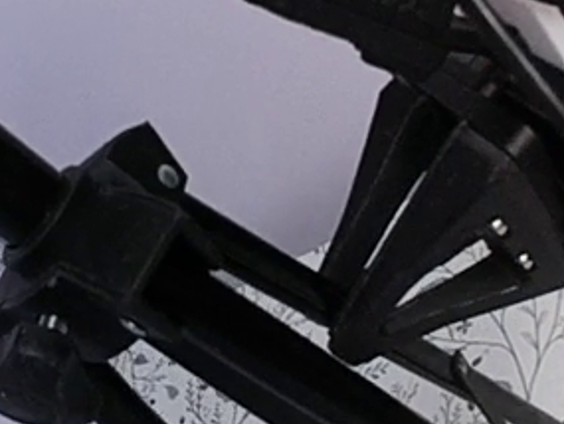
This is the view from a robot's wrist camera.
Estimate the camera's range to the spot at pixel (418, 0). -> The camera is 13.9 cm from the spot at pixel (418, 0).
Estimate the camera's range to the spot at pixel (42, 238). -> The camera is 12.2 cm from the spot at pixel (42, 238).
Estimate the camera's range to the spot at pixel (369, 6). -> The camera is 13.7 cm from the spot at pixel (369, 6).
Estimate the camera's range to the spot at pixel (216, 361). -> The camera is 12.5 cm from the spot at pixel (216, 361).
